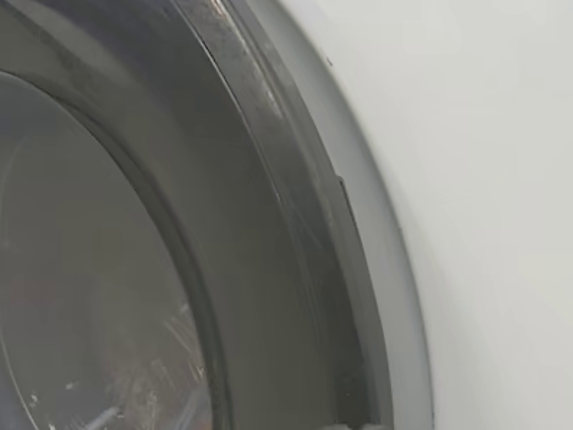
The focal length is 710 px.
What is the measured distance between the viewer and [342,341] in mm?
197

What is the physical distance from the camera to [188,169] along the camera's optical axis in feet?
0.78

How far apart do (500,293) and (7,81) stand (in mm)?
245

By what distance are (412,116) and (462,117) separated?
1.7cm

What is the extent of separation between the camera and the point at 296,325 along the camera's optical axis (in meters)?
0.21

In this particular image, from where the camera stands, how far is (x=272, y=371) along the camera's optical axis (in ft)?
0.71

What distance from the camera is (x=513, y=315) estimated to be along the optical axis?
0.22m

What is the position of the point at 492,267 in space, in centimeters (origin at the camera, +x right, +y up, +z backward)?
(6.7, -1.7, -22.3)

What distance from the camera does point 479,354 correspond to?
22.6cm

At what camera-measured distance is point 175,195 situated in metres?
0.24

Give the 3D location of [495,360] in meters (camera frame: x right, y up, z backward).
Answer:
(0.069, -0.048, -0.224)

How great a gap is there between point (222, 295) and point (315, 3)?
10.4 cm

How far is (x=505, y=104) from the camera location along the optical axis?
0.714ft

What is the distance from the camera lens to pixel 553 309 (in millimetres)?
213

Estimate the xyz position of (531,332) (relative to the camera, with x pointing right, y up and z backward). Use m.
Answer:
(0.078, -0.037, -0.217)
